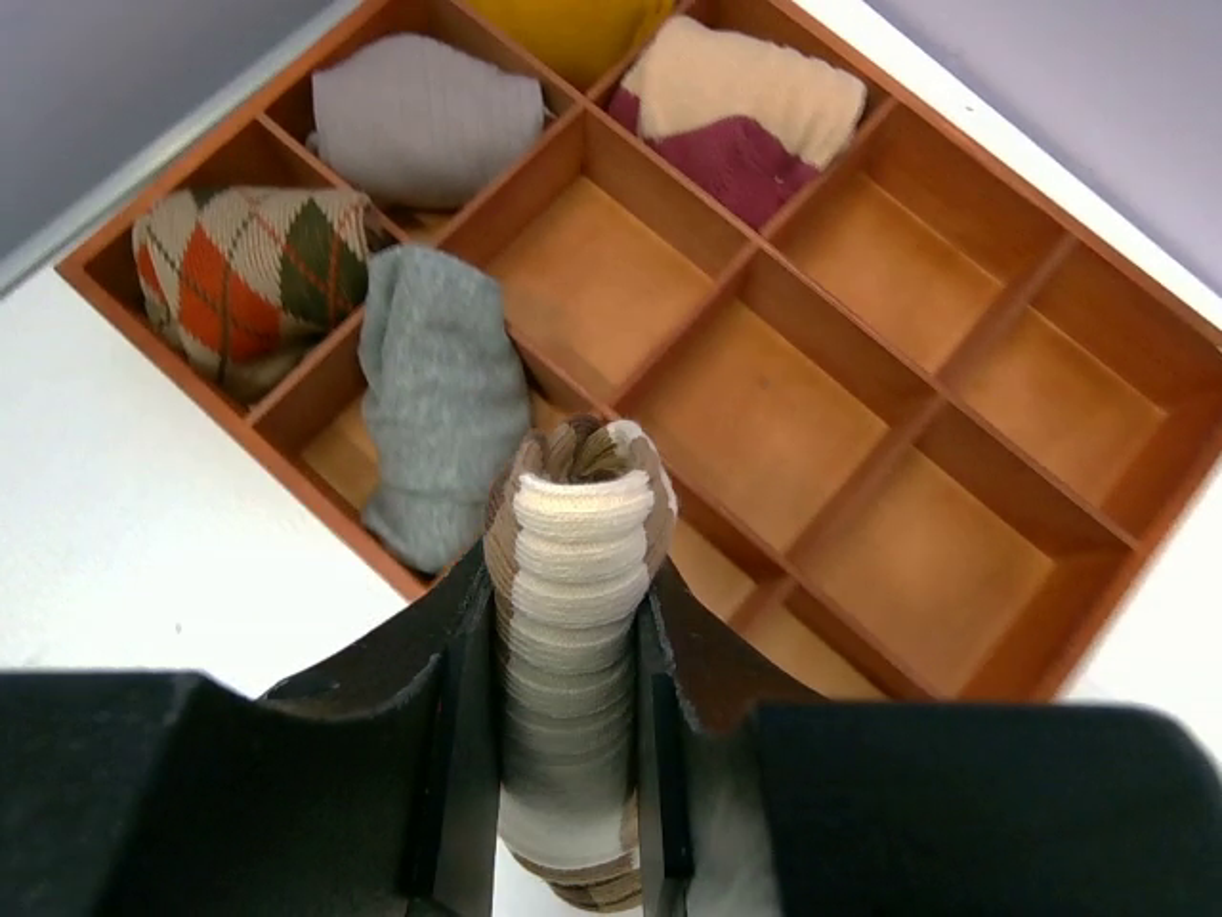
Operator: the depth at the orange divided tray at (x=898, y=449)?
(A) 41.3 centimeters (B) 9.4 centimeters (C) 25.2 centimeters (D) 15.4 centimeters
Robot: C
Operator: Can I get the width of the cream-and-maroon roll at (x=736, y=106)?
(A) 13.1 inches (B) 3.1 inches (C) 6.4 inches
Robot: B
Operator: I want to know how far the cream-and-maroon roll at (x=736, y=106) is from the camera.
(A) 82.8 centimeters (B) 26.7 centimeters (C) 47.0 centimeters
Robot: B
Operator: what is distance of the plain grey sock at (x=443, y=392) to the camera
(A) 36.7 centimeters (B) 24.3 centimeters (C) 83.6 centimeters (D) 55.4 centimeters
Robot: B
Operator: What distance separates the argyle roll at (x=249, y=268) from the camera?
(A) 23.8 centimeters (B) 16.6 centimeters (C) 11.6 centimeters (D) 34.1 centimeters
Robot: A
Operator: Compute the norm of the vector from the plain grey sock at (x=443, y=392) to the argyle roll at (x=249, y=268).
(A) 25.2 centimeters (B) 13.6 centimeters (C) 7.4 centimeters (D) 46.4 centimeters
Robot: C
